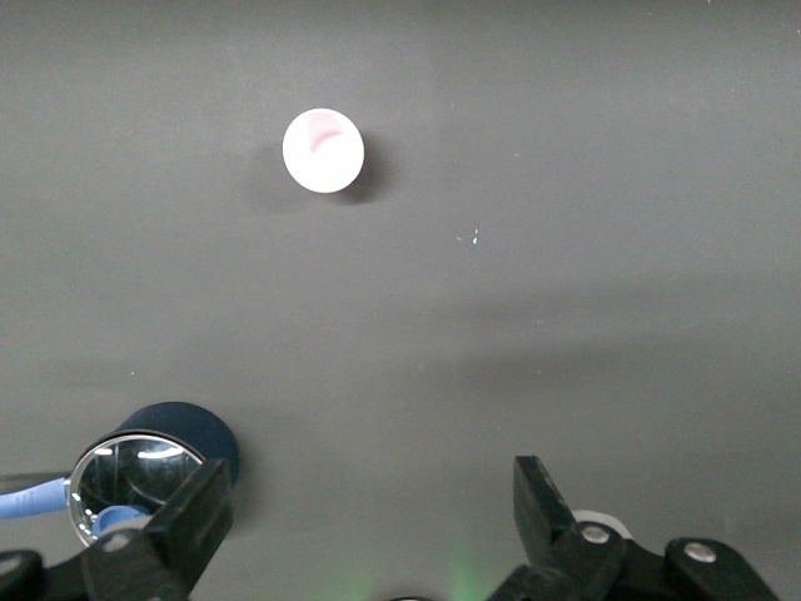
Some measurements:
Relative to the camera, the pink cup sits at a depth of 50.3 centimeters.
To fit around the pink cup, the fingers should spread 8.0 centimeters.
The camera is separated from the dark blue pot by 58.2 centimeters.
